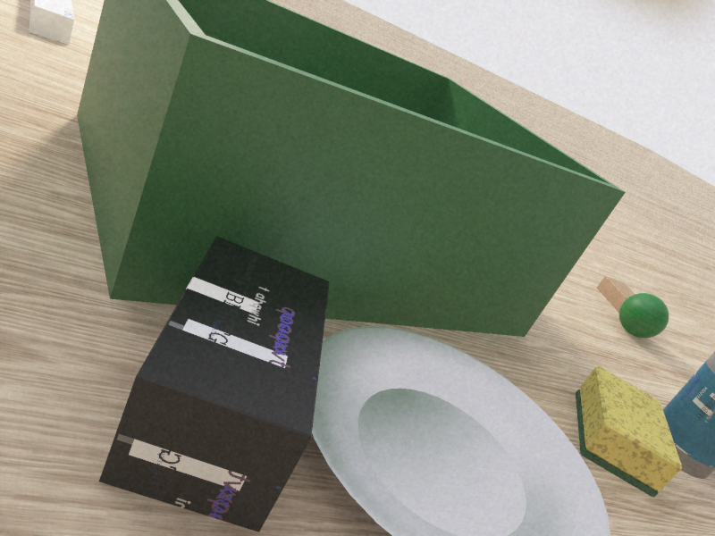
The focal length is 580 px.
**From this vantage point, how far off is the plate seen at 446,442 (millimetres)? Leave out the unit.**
383

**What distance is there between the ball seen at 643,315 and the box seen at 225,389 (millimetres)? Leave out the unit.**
617

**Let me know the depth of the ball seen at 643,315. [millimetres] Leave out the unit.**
712

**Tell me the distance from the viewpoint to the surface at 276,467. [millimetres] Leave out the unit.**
252

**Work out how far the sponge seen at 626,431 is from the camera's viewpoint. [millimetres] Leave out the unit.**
436

